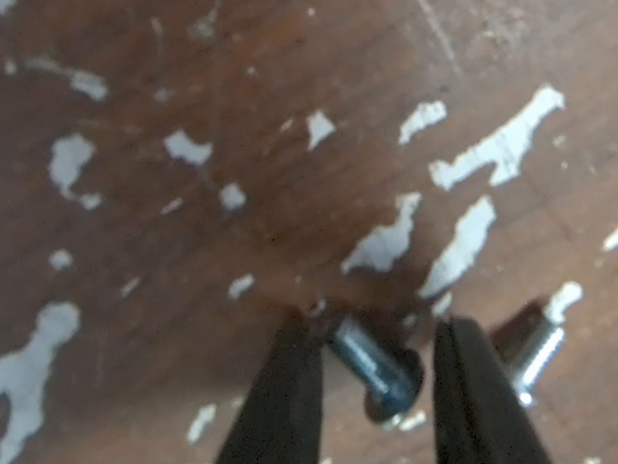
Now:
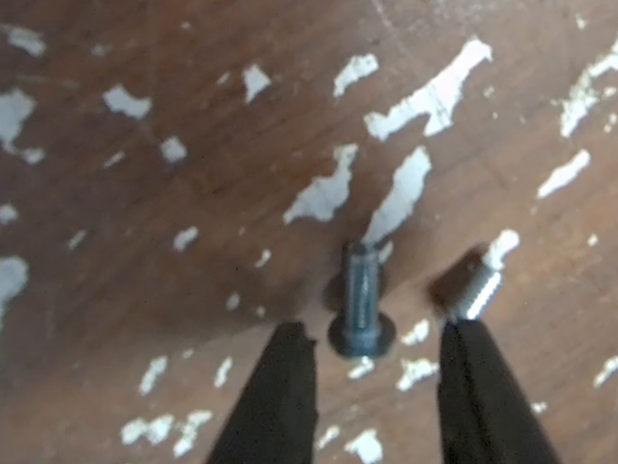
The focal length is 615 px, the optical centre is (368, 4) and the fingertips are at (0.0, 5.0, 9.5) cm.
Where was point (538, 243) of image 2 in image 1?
[601, 296]
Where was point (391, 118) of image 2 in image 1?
[457, 166]
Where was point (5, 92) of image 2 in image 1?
[64, 136]
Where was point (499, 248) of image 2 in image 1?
[561, 300]
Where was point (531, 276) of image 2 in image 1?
[593, 330]
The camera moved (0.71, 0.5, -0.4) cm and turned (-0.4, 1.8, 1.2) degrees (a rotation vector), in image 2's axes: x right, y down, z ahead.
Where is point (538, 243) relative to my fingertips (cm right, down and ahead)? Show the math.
In image 1: (601, 296)
Lens distortion: small
Without the rotation = (601, 296) rotated by (0.4, -1.8, -1.2) degrees = (584, 283)
Parallax in x = 584 - 538 = 46 px
Pixels from centre = 584 - 368 = 216 px
Depth = (focal length · move right - pixels from centre · move ahead) / parallax = (615 · 0.71 - 216 · (-0.4)) / 46 = (436.65 - (-86.4)) / 46 = 523.05 / 46 = 11.4 cm
Right of the camera ≈ 3.1 cm
Down from the camera ≈ 4.2 cm
From the fingertips = (right, down, depth) - fingertips = (3.1, 4.2, 11.4) - (0.0, 5.0, 9.5) = (3.1, -0.8, 1.9) cm
If I closed now, would that point be between the fingertips? no
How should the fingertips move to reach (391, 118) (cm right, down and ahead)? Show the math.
In image 1: (457, 166)
Lens distortion: small
Without the rotation = (457, 166) rotated by (0.4, -1.8, -1.2) degrees = (441, 159)
Parallax in x = 441 - 391 = 50 px
Pixels from centre = 441 - 368 = 73 px
Depth = (focal length · move right - pixels from centre · move ahead) / parallax = (615 · 0.71 - 73 · (-0.4)) / 50 = (436.65 - (-29.2)) / 50 = 465.85 / 50 = 9.3 cm
Right of the camera = (x - centre x) · depth / focal length = (391 - 368) · 9.3 / 615 = 0.3 cm
Down from the camera = (y - centre y) · depth / focal length = (118 - 4) · 9.3 / 615 = 1.7 cm
From the fingertips = (right, down, depth) - fingertips = (0.3, 1.7, 9.3) - (0.0, 5.0, 9.5) = (0.3, -3.3, -0.2) cm
If I closed now, would that point be between the fingertips? no
